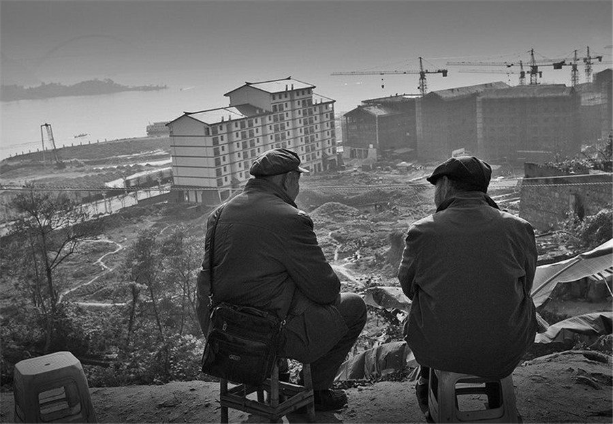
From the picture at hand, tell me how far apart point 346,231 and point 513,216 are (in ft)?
11.6

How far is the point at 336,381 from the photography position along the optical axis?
2926 millimetres

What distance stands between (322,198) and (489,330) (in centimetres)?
353

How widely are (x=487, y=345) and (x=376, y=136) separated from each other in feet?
12.6

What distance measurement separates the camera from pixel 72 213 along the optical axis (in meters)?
4.98

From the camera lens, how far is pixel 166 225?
5070 millimetres

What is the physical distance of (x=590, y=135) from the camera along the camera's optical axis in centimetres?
643

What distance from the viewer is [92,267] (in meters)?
5.01

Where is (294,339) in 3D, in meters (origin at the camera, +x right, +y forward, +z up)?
(-0.04, 1.97, -0.42)

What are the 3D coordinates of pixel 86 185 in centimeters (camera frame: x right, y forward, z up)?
(-188, 508, 22)

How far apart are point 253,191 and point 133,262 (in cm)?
330

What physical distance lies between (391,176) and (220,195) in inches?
64.8

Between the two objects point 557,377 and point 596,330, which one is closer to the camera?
point 557,377

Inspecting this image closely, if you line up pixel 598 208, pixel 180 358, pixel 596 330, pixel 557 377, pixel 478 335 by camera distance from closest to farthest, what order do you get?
pixel 478 335 → pixel 557 377 → pixel 596 330 → pixel 180 358 → pixel 598 208

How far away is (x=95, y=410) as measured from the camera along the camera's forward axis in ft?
8.87

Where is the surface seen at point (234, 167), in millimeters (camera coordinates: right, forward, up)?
(-560, 4621, 347)

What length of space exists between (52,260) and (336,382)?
10.2ft

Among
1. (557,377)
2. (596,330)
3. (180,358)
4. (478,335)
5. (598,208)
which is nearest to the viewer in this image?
(478,335)

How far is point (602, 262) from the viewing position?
3.79 meters

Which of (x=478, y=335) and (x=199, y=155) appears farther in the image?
(x=199, y=155)

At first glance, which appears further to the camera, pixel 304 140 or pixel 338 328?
pixel 304 140

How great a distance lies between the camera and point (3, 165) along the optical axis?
5059 mm

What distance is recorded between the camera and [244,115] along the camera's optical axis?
188 inches
